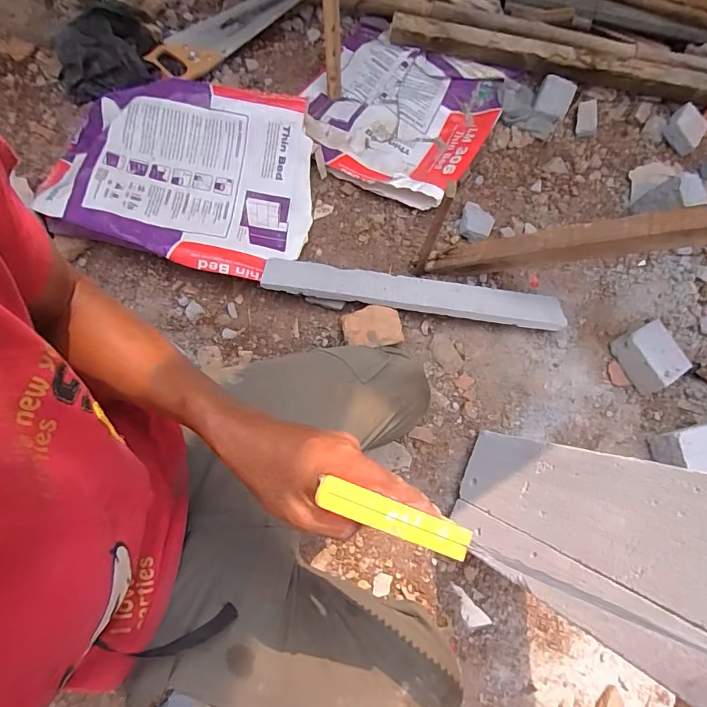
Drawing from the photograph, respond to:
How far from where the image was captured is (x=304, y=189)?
0.941 m

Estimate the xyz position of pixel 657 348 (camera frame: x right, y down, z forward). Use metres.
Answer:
(0.568, -0.009, 0.824)

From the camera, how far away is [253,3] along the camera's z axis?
1022mm

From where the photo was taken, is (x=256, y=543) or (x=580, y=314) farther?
(x=580, y=314)

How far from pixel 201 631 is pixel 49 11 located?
1403 millimetres

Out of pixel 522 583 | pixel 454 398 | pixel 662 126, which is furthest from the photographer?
pixel 662 126

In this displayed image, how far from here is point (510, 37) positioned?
96.3 cm

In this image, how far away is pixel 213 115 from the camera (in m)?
0.919

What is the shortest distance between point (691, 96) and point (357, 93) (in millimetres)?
758

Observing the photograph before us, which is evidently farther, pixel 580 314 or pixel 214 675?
pixel 580 314

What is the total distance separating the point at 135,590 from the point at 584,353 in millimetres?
845

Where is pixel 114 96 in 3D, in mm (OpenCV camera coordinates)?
(-515, -554, 952)

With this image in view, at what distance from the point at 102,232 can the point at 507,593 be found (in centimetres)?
98.9

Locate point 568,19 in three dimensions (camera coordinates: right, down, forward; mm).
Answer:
(492, -767, 1012)

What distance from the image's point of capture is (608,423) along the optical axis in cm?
85.4

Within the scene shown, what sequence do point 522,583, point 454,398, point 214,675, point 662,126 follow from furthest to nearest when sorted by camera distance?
point 662,126
point 454,398
point 522,583
point 214,675

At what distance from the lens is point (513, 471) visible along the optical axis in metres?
0.689

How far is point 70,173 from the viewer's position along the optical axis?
2.929 ft

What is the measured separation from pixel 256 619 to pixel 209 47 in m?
1.129

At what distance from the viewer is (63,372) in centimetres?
29.0

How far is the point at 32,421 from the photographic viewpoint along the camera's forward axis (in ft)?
0.900

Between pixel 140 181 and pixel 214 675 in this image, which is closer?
pixel 214 675

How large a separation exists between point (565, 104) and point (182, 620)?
1217 millimetres
